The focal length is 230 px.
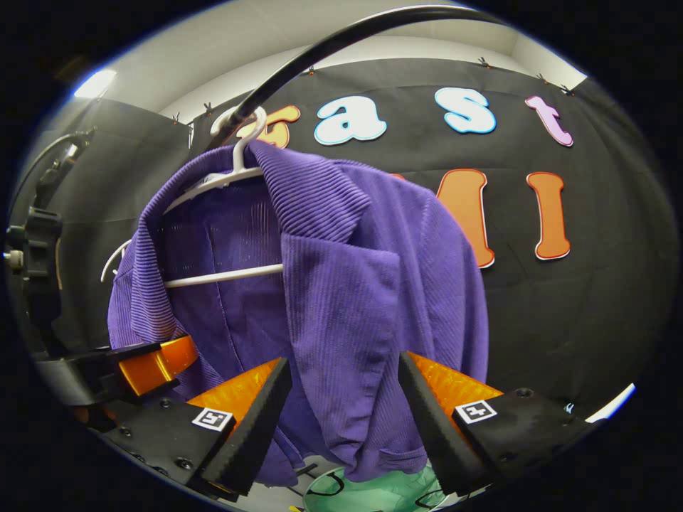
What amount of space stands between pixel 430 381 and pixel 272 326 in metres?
0.16

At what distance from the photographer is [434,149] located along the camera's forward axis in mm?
578

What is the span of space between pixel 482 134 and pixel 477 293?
0.67 meters

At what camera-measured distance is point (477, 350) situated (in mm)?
193

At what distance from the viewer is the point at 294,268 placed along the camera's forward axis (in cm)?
16.8

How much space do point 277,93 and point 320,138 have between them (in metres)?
0.38

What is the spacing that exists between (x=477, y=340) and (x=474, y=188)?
1.759ft

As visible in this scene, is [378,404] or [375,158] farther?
[375,158]

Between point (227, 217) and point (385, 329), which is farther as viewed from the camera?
point (227, 217)

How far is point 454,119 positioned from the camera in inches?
21.85

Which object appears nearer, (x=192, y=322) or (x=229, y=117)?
(x=229, y=117)

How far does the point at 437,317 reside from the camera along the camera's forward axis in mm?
190

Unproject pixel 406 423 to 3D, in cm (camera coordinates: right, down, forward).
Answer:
(7.3, 20.8, 17.9)

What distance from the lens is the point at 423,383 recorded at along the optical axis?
0.312ft

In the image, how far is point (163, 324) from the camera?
6.00 inches

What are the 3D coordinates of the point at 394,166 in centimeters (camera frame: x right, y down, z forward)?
(15.4, -29.7, 60.5)

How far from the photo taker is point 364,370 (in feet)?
0.57
